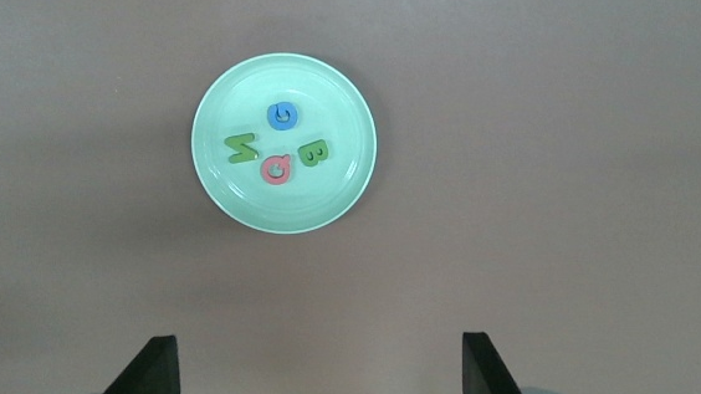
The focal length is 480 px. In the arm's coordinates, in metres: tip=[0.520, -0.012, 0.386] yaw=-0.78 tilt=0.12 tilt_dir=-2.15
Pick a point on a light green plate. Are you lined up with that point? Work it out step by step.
Light green plate: pixel (284, 137)
Going straight down, the gripper lands at: (330, 141)
Error right in the picture ~ -0.052 m
Error up in the picture ~ 0.006 m
Picture right, in the arm's axes = (cos(yaw), sin(yaw)) = (cos(-0.78), sin(-0.78)) = (0.711, -0.703)
Picture up, in the arm's axes = (-sin(yaw), cos(yaw)) = (0.703, 0.711)
Move = error right * picture right + error up * picture up = -0.052 * (0.711, -0.703) + 0.006 * (0.703, 0.711) = (-0.033, 0.041) m
Target = tip + move = (0.520, -0.012) + (-0.033, 0.041) = (0.487, 0.029) m
Length of the move = sqrt((-0.033)**2 + 0.041**2) = 0.053 m
Lined up (within 0.02 m)? 0.053 >= 0.02, so no
